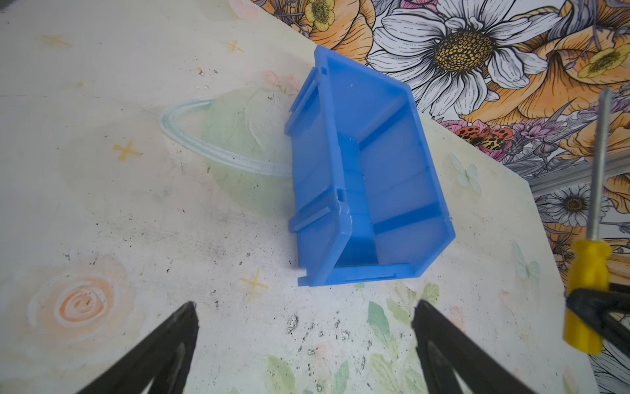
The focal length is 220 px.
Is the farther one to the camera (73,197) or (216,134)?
(216,134)

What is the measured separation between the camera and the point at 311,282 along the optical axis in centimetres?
21.1

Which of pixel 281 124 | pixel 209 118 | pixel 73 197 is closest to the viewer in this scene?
pixel 73 197

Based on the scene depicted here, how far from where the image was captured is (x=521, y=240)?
540mm

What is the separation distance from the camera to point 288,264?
264mm

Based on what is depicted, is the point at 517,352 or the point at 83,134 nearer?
the point at 83,134

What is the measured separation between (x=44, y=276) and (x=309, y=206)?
0.221 meters

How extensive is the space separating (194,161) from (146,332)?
0.159m

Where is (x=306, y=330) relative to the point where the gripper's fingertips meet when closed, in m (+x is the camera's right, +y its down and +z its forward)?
(0.000, 0.096, 0.153)

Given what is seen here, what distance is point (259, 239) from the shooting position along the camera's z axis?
258 mm

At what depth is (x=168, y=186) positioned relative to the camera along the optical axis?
0.235 meters

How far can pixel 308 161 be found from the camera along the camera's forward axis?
26.6cm

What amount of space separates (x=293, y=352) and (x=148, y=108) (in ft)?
0.984

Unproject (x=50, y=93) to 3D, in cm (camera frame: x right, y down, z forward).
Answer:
(-25.3, -8.9, 21.7)

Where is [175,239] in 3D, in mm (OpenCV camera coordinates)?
(-132, 46, 222)

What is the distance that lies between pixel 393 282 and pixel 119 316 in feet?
1.043

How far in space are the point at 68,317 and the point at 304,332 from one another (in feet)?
0.670

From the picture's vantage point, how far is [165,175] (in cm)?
23.8

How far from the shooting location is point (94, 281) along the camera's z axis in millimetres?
186

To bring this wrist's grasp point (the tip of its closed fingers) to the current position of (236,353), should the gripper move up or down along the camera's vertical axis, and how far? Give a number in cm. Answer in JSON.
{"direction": "down", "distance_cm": 9.5}

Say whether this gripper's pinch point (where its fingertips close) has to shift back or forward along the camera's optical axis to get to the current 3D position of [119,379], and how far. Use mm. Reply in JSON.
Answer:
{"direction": "back", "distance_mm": 36}

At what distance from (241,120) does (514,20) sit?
0.490 metres

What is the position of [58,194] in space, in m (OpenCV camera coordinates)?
(-0.218, 0.004, 0.194)

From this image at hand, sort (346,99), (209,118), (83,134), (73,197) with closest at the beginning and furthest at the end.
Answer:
(73,197) → (83,134) → (209,118) → (346,99)

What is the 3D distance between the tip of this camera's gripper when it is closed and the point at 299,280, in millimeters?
146

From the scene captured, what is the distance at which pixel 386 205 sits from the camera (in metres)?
0.321

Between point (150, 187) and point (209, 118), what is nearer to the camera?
point (150, 187)
